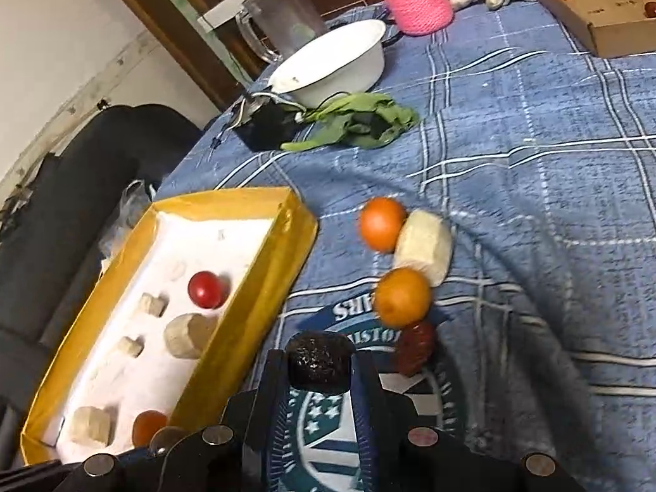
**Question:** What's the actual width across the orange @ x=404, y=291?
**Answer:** ~3.2cm

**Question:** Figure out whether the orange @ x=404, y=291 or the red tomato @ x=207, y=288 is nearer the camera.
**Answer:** the orange

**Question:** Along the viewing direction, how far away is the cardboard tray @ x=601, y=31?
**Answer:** ~21.5cm

